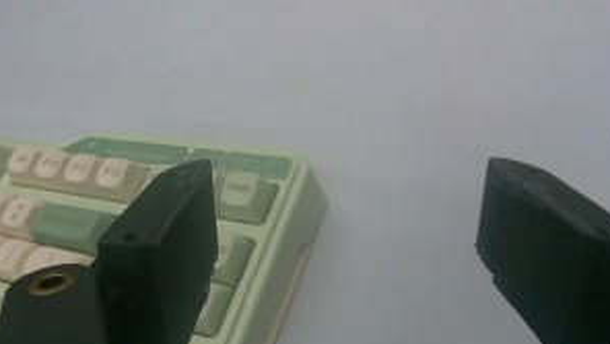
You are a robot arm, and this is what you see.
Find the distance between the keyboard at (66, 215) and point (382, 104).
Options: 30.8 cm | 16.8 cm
16.8 cm
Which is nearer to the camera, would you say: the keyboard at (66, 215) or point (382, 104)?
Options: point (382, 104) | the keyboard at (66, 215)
the keyboard at (66, 215)
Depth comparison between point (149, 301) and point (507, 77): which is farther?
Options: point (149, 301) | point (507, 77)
point (507, 77)
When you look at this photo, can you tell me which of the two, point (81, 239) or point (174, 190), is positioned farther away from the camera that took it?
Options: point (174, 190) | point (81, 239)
point (81, 239)
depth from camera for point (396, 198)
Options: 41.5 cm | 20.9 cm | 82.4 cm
20.9 cm
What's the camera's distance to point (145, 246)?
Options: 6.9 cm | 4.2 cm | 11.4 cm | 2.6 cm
6.9 cm
